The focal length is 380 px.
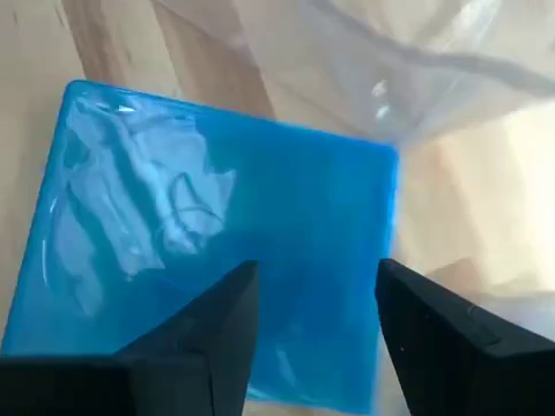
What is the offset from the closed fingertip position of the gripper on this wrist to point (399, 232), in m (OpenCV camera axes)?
(0.057, -0.005, 0.101)

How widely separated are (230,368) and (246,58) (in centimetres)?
17.8

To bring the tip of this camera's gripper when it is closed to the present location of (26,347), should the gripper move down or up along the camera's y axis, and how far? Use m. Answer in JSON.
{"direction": "down", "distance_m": 0.040}

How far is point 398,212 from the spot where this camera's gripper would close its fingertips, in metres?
0.12

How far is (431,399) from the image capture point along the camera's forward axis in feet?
0.24

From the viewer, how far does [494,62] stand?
0.23m

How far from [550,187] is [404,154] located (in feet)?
0.32

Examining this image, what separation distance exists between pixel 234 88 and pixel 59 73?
9.1cm

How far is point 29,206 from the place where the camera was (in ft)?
0.61

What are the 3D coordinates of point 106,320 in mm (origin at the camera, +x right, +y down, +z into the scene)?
(-74, 49, 164)

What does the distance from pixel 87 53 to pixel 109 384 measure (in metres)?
0.21

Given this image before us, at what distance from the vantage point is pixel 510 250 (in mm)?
217

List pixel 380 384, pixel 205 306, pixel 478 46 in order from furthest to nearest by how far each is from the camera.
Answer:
pixel 478 46
pixel 380 384
pixel 205 306

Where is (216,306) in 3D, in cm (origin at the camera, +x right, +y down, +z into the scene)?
(-1.2, 2.0, 7.6)

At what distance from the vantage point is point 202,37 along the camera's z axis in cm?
20.8

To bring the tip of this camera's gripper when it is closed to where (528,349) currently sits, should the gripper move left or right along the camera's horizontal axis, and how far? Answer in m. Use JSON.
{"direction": "right", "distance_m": 0.028}

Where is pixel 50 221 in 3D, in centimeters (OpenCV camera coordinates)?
(-9.9, 0.6, 16.4)

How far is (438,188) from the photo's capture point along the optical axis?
0.22 metres

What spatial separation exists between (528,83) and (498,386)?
0.24 meters

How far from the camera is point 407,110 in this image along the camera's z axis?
21.9 cm

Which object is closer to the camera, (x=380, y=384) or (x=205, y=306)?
(x=205, y=306)

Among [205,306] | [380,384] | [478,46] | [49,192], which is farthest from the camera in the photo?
[478,46]

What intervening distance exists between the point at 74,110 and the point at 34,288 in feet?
0.27

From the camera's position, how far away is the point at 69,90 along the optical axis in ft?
0.57

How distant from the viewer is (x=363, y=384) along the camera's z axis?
0.18 m

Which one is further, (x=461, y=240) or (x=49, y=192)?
(x=461, y=240)

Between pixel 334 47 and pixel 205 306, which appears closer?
pixel 205 306
